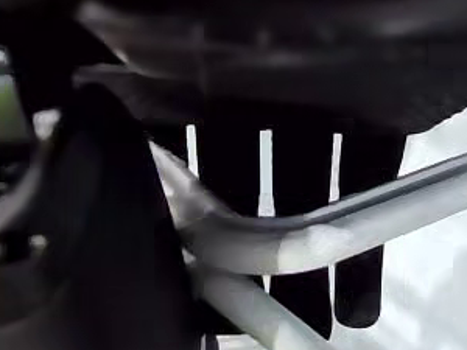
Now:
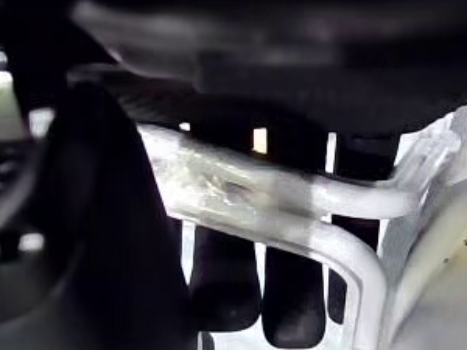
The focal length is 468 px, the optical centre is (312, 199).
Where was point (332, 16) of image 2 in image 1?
on the gripper
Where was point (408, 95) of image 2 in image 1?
on the gripper
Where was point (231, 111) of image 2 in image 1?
on the gripper
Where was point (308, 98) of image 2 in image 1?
on the gripper
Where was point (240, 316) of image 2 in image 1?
on the gripper
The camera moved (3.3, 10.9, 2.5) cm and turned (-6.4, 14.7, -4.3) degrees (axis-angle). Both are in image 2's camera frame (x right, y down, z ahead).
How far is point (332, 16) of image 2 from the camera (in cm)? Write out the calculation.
In image 1: it moves with the camera, so can't triangulate
Estimated depth ≈ 5.0 cm
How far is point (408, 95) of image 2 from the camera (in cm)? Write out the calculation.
In image 1: it moves with the camera, so can't triangulate
Estimated depth ≈ 6.5 cm
